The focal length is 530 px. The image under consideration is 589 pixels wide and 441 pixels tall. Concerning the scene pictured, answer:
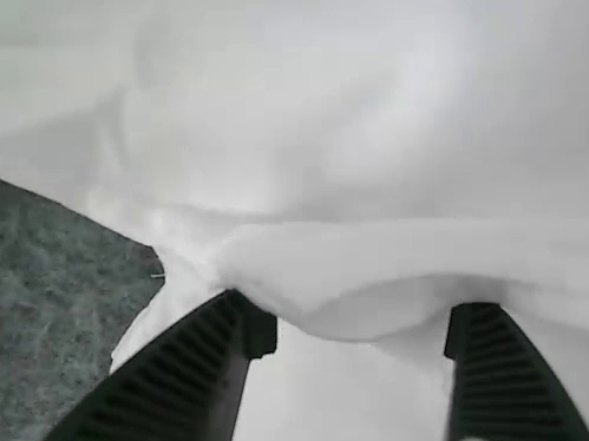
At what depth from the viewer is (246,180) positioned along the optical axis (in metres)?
0.124

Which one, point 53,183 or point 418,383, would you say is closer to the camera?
point 53,183

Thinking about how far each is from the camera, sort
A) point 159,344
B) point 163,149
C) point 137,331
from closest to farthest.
point 159,344 < point 163,149 < point 137,331

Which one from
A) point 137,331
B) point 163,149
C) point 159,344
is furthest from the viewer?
point 137,331

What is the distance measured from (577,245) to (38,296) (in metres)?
0.139

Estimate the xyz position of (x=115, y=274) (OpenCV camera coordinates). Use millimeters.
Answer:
(-47, 14, 142)

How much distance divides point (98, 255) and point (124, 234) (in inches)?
0.56

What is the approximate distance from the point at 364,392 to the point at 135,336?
6.6 cm

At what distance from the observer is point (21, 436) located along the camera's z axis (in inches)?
6.35

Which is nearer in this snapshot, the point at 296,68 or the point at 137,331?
the point at 296,68

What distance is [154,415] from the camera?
87mm

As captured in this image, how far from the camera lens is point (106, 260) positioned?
0.141 m

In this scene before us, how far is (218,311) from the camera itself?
0.114m

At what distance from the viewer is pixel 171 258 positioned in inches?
5.13

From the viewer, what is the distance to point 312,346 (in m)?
0.147

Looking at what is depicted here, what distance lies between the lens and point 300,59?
0.116 m

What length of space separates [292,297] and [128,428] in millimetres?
51

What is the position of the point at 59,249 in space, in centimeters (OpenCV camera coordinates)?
(-6.0, 0.7, 14.0)

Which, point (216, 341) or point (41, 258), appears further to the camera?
point (41, 258)

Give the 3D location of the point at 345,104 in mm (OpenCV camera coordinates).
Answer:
(11, -26, 118)

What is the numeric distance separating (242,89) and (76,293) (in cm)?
7.2

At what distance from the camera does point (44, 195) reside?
131 mm

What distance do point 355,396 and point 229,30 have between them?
0.105 meters
